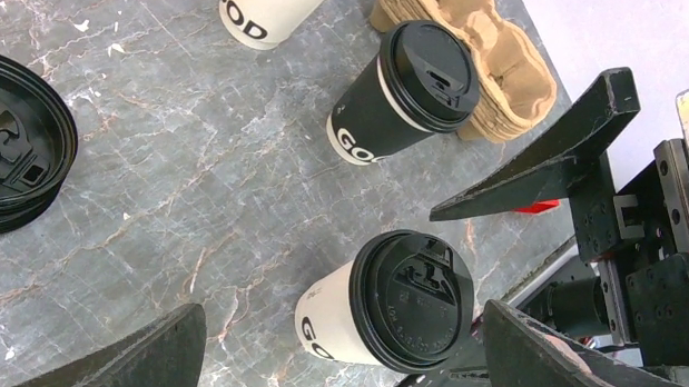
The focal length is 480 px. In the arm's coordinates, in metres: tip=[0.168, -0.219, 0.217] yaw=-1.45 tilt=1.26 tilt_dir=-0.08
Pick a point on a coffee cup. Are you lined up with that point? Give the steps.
Coffee cup: at (384, 313)
Going straight down, the gripper lands at: (176, 368)
Error right in the image ≈ 0.086 m
Error up in the image ≈ 0.026 m
Image right, in the arm's axes = (cos(yaw), sin(yaw)) = (cos(-1.45), sin(-1.45)) = (0.121, -0.993)
Image up, in the arm's axes = (-sin(yaw), cos(yaw)) = (0.993, 0.121)
Move = error right × image right + error up × image up = 0.086 × (0.121, -0.993) + 0.026 × (0.993, 0.121) = (0.036, -0.082) m
New position = tip + move = (0.168, -0.219) + (0.036, -0.082) = (0.204, -0.301) m
Distance to move = √(0.036² + (-0.082)²) = 0.090 m
Lined up (within 0.02 m)? 0.090 ≥ 0.02, so no
